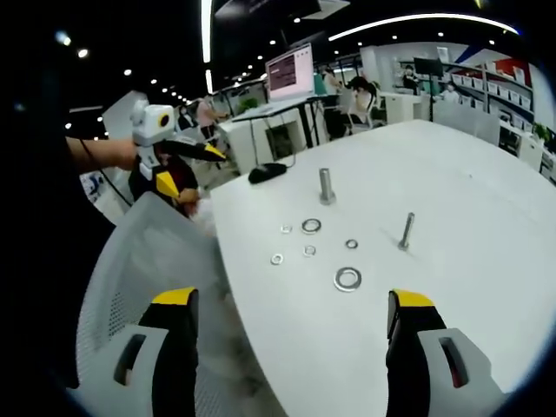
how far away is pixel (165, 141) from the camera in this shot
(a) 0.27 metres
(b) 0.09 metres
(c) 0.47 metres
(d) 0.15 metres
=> a
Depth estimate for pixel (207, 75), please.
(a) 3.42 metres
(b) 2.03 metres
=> a
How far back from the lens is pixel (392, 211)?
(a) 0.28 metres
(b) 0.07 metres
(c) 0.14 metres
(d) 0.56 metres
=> a
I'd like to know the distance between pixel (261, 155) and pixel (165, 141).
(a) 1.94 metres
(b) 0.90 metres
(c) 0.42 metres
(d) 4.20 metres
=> a
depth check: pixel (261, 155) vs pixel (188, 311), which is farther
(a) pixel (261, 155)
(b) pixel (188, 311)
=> a
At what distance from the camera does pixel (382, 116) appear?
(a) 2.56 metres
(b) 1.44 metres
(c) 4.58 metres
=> a
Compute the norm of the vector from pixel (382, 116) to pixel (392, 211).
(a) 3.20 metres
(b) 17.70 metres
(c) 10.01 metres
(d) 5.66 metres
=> a
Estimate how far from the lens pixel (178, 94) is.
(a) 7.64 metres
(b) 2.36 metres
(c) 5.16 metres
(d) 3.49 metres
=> d
